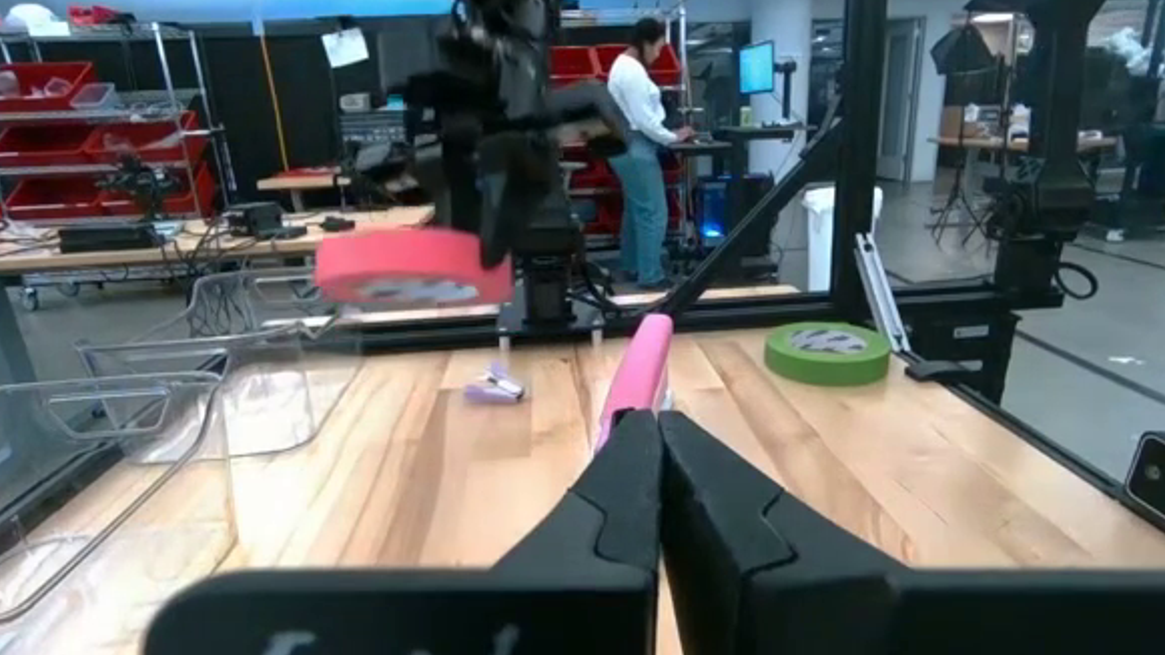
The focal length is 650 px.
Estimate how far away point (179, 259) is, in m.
1.898
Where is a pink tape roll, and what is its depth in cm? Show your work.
Pixel: (383, 267)
Edge pixels: (315, 266), (510, 266)
Span in pixels = 510 − 315 = 195 px
Actual span ≈ 11.0 cm
Distance from the camera = focal length × actual span / span in pixels = 650 × 11.0 / 195 = 36.7 cm
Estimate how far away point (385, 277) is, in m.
0.366
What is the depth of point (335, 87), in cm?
473.2
